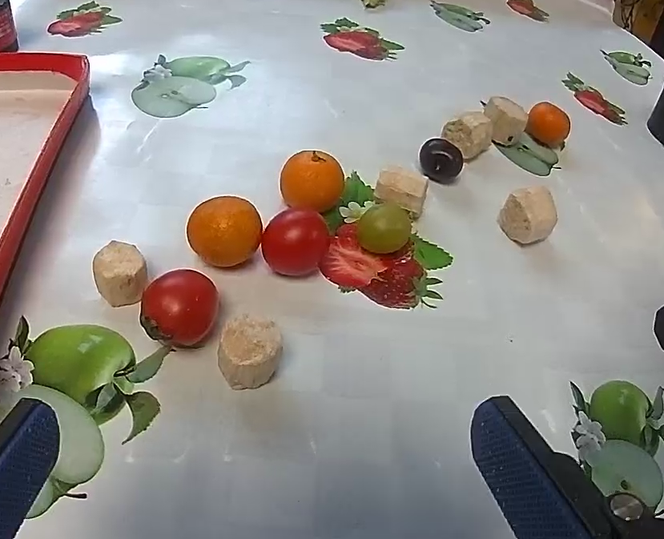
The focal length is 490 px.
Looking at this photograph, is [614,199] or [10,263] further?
[614,199]

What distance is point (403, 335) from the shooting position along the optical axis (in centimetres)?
22.9

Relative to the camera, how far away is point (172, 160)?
0.912ft

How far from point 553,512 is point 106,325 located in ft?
0.624

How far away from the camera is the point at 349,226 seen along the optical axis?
0.267 meters

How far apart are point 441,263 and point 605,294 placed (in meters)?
0.114

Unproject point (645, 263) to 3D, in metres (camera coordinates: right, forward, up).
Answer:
(0.225, 0.301, 0.003)

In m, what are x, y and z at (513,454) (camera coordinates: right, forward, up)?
(0.039, 0.093, -0.038)

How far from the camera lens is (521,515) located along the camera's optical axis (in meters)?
0.086

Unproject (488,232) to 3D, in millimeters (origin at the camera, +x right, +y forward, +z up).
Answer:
(95, 286, 21)

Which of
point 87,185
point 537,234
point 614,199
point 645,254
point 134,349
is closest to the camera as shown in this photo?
point 134,349

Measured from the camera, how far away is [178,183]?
0.875 feet

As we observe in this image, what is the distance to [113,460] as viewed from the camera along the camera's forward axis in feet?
0.544

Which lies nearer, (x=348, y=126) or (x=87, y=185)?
(x=87, y=185)

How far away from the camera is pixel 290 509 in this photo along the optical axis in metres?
0.169

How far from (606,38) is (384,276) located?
0.651m

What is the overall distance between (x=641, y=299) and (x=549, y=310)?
8.5 cm

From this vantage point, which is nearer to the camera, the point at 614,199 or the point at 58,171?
the point at 58,171

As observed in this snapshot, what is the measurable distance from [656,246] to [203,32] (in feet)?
1.368

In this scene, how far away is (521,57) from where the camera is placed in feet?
1.592

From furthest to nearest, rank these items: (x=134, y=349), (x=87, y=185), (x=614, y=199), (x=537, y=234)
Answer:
(x=614, y=199)
(x=537, y=234)
(x=87, y=185)
(x=134, y=349)

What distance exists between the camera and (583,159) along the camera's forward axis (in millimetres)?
368

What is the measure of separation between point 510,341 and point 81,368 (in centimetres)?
20.2
